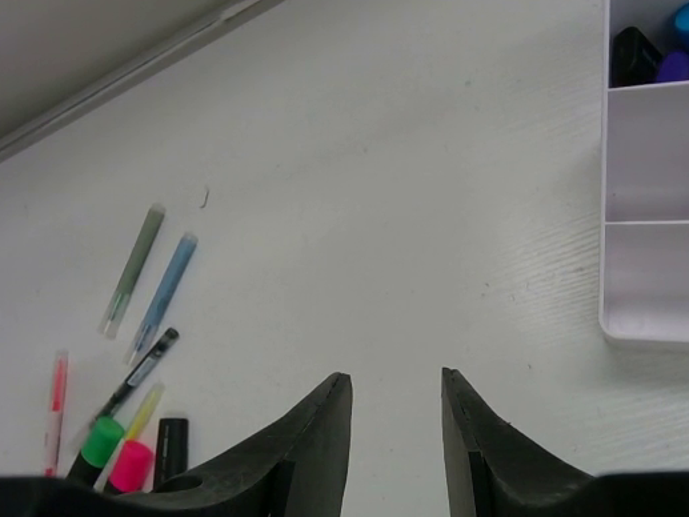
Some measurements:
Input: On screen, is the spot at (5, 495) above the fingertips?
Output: No.
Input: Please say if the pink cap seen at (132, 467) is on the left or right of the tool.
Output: It's left for the pink cap seen at (132, 467).
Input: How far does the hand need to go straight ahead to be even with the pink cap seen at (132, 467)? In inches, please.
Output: Still 3.5 inches.
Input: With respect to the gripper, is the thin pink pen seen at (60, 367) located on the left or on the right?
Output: Left, judging by the image.
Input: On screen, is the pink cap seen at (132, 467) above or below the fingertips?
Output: In the picture, the pink cap seen at (132, 467) is below the fingertips.
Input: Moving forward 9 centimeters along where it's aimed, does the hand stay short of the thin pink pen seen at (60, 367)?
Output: yes
